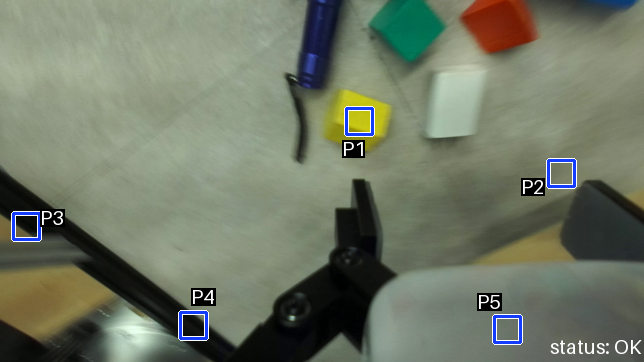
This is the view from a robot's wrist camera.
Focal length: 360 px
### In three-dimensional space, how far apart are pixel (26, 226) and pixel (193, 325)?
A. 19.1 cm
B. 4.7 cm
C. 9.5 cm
A

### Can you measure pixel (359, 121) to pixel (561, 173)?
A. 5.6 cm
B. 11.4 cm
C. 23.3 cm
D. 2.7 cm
C

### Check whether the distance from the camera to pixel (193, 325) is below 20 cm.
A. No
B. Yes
A

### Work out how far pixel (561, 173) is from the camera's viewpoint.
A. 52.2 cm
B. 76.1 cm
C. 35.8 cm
C

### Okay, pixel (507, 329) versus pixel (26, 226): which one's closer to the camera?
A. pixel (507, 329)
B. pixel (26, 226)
A

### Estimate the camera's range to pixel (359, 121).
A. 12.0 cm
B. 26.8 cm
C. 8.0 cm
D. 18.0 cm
B

